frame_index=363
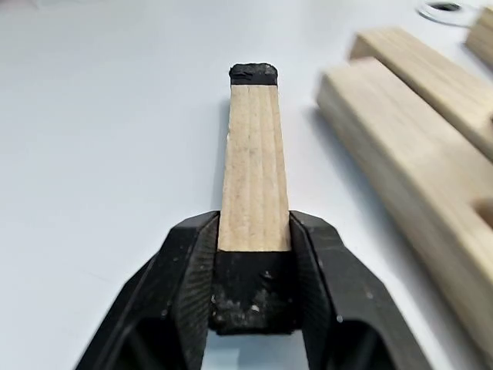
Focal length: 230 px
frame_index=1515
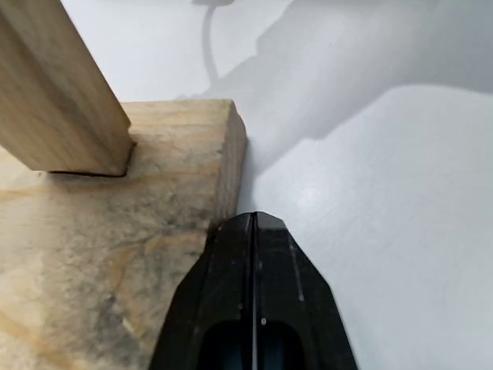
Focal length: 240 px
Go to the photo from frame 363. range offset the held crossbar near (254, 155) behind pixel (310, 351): 4.1cm.
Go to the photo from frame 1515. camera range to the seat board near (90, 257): 8.4cm.
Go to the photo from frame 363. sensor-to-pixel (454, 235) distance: 7.2cm.
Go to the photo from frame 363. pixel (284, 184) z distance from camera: 9.7cm.
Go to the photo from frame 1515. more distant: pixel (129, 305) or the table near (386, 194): The table near (386, 194).
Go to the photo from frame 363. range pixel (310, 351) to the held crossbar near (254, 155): 7.6cm.
